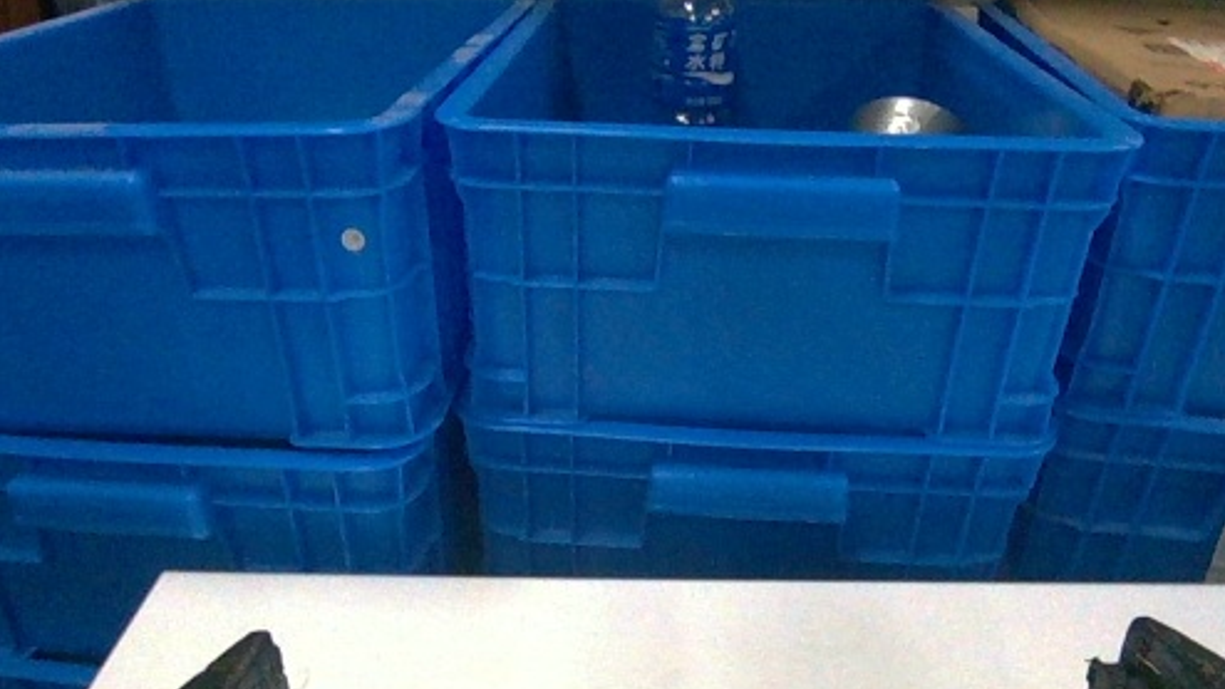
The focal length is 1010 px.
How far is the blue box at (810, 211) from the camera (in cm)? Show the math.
Actual span ~ 29.1 cm
Edge pixels: (462, 200), (1099, 221)
Span in the image = sqrt((1099 - 462)**2 + (221 - 200)**2) = 637 px
Depth = focal length * actual span / span in the image = 1010 * 29.1 / 637 = 46.1 cm
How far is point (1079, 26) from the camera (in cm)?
69.0
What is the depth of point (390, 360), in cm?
47.1
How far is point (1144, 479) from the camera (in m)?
0.555
